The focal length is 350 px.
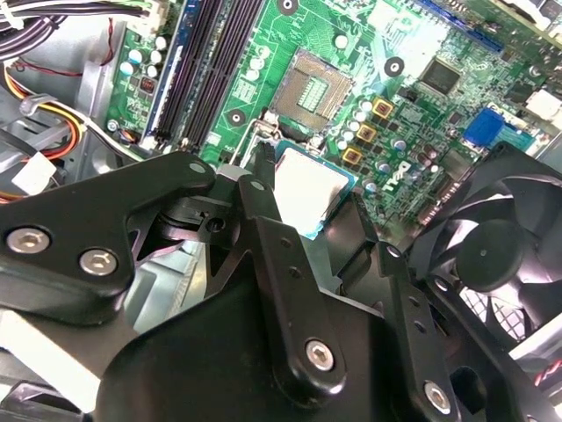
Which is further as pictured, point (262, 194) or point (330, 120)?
point (330, 120)

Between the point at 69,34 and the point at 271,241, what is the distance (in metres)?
0.22

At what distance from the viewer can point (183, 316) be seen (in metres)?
0.07

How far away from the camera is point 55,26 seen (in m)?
0.17

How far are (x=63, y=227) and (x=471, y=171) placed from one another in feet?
0.66

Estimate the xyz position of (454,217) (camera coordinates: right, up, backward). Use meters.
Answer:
(0.103, -0.005, -0.204)

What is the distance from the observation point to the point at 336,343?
6.7 centimetres

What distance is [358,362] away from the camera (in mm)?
75

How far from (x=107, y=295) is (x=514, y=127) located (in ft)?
0.79

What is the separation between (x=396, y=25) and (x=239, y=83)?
10.1cm

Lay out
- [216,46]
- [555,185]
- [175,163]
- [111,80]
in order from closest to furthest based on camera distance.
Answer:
[175,163] < [555,185] < [216,46] < [111,80]

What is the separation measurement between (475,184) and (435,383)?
155 millimetres

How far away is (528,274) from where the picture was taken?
0.15 metres

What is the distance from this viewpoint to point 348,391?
2.64 inches

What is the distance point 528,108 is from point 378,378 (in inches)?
8.07

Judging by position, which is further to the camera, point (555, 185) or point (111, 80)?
point (111, 80)

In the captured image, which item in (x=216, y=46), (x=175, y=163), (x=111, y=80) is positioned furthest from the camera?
(x=111, y=80)

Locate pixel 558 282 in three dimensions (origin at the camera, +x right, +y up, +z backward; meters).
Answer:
(0.108, -0.029, -0.134)

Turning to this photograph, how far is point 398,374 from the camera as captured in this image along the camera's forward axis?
73 mm

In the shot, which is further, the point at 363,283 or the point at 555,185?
the point at 555,185

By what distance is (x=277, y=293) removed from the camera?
2.81 inches

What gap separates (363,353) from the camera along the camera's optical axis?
7.8 centimetres

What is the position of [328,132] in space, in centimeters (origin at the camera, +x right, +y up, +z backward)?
(3.3, 5.2, -23.7)
